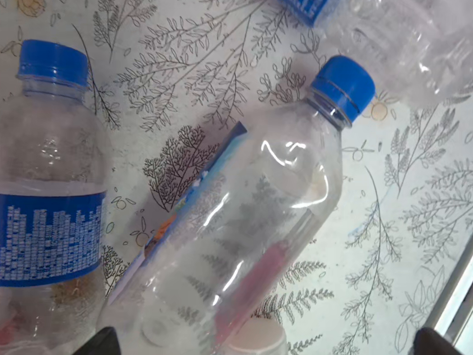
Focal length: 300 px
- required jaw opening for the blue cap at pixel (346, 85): 0.030 metres
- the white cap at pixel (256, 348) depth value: 0.175 metres
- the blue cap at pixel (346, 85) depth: 0.149 metres
